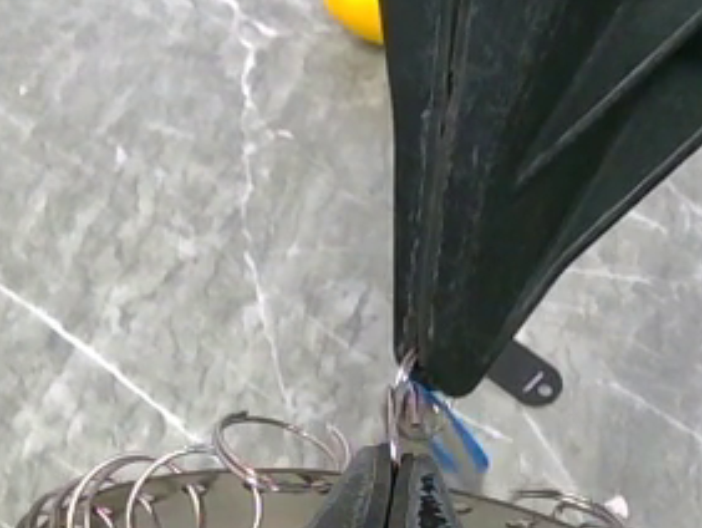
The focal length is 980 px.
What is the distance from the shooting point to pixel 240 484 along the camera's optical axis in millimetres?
159

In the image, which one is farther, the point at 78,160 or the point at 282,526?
the point at 78,160

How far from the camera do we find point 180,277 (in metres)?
0.46

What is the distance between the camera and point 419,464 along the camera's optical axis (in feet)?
0.44

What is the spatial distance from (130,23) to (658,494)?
1.339 feet

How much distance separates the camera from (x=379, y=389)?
1.342ft

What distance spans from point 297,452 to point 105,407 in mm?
85

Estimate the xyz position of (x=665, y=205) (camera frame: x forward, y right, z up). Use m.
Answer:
(0.465, 0.153, 0.028)

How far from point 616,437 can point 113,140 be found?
0.30 meters

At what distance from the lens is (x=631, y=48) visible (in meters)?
0.15

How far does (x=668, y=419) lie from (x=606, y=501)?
0.05m

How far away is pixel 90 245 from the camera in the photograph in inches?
18.89

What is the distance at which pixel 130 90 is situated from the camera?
556 millimetres

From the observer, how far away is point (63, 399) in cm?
42.1

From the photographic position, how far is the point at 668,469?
0.37m

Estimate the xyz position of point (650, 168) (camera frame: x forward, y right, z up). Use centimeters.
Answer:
(16.6, 5.2, 1.6)

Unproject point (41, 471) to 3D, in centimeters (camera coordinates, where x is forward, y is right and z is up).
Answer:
(39.8, -12.4, -8.4)

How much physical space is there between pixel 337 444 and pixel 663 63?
25.5cm

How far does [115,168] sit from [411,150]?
15.24 inches

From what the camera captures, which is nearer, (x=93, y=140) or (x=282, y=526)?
(x=282, y=526)
